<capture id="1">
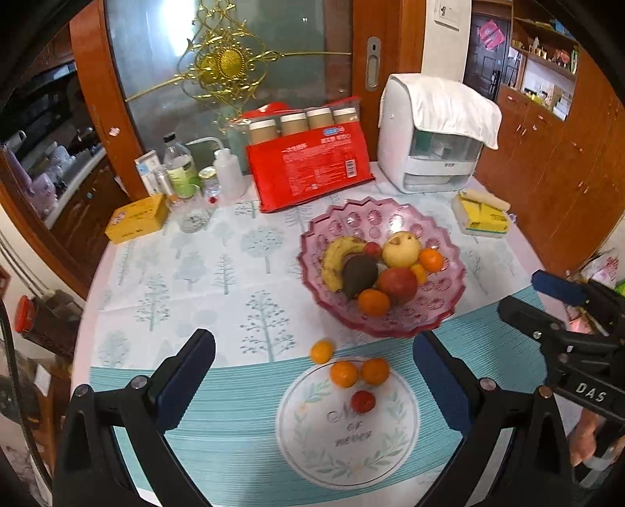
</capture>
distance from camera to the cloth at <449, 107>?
36.1cm.
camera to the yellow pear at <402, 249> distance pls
37.7cm.
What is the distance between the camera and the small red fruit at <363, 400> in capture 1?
27.5cm.
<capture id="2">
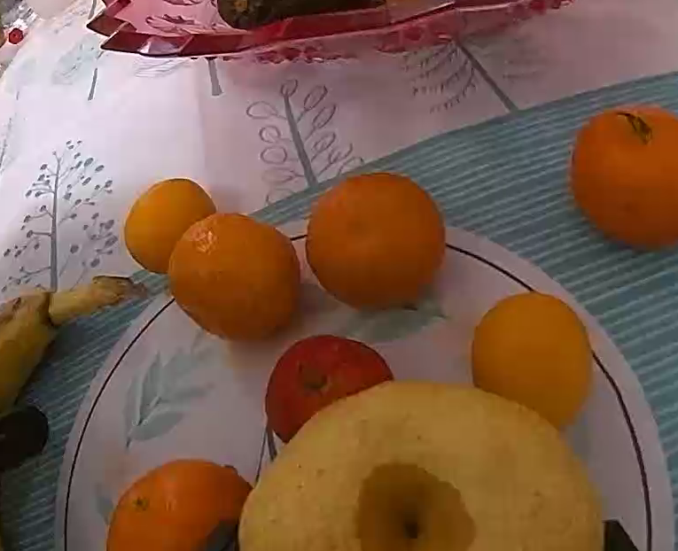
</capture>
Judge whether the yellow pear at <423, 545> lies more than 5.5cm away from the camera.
Yes.
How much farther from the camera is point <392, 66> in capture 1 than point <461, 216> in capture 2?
25.6cm.
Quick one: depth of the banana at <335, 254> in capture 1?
37.8cm.
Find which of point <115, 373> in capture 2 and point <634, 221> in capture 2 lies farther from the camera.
Point <115, 373> in capture 2.
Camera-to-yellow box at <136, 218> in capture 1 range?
48.7cm.
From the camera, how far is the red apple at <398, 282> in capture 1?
34.1cm.
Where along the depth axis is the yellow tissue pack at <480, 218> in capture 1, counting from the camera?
44.2cm.
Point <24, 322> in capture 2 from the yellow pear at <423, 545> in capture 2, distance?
17.9cm.
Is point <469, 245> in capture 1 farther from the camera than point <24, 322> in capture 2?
Yes.
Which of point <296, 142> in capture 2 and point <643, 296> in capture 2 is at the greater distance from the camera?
Point <296, 142> in capture 2.
